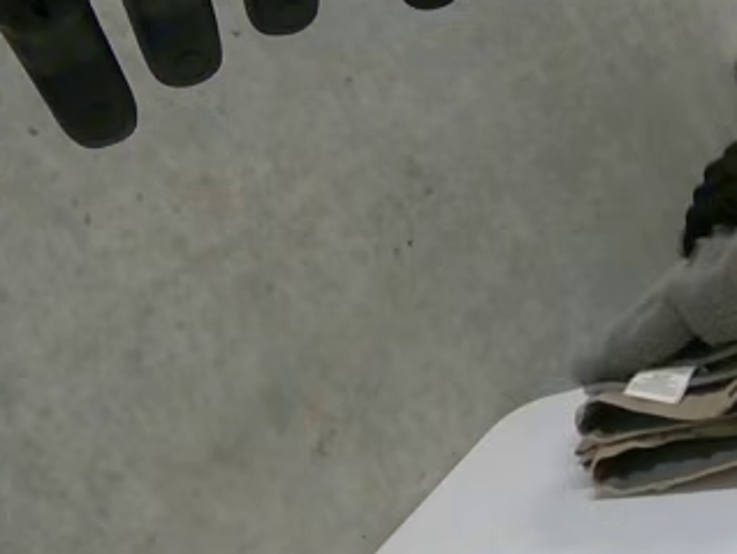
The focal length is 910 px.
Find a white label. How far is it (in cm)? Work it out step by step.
Position in the image: (661, 385)
Endpoints: (629, 384), (689, 384)
Size in the image = 689 - 629 = 60 px
Actual size ≈ 4.3 cm
Depth = focal length · actual size / size in the image = 910 · 4.3 / 60 = 65.2 cm
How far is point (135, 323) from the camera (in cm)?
71.0
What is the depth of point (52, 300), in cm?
66.9
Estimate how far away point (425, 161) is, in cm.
99.7
